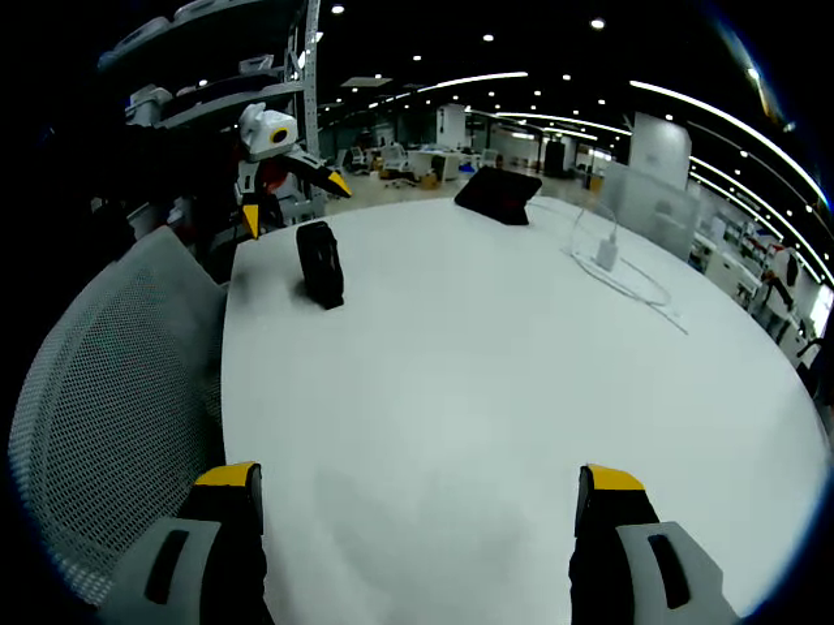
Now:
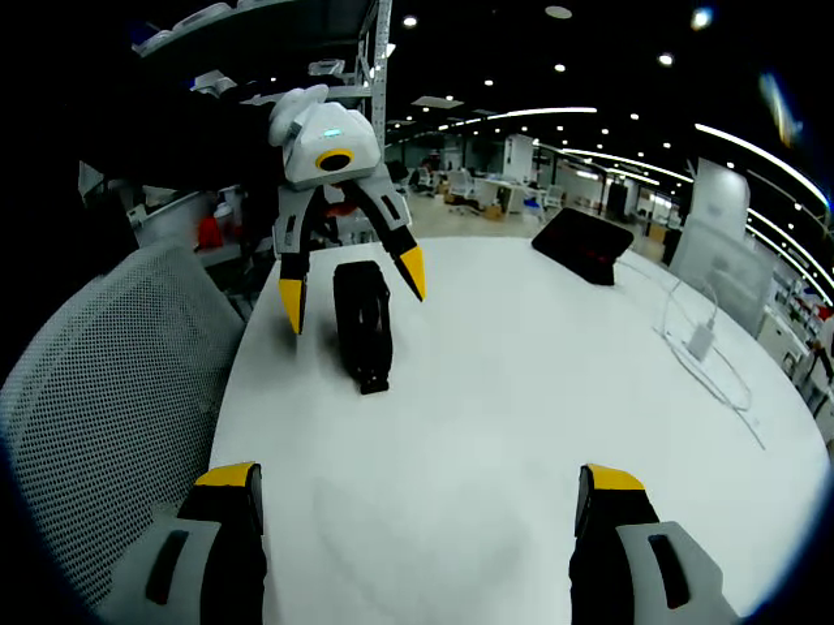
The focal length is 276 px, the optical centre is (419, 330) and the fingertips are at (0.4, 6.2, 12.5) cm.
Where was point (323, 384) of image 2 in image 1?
[293, 319]
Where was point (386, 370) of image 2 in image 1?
[340, 290]
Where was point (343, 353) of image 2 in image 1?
[308, 286]
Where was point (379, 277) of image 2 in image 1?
[330, 231]
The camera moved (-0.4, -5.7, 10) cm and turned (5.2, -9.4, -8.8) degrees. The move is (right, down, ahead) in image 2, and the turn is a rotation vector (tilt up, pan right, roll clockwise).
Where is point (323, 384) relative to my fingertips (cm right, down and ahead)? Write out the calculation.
In image 1: (293, 319)
Lens distortion: too large to triangulate
Depth: about 23.0 cm
Right of the camera: about -8.4 cm
Down from the camera: about 4.7 cm
Offset = (right, down, depth) - fingertips = (-8.4, 4.7, 23.0) - (0.4, 6.2, 12.5) = (-8.8, -1.5, 10.5) cm
Would closing now pinch that exact spot? no
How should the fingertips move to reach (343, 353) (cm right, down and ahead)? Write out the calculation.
In image 1: (308, 286)
Lens distortion: too large to triangulate
Depth: about 24.0 cm
Right of the camera: about -6.8 cm
Down from the camera: about 2.0 cm
Offset = (right, down, depth) - fingertips = (-6.8, 2.0, 24.0) - (0.4, 6.2, 12.5) = (-7.2, -4.2, 11.5) cm
Would closing now pinch that exact spot? no
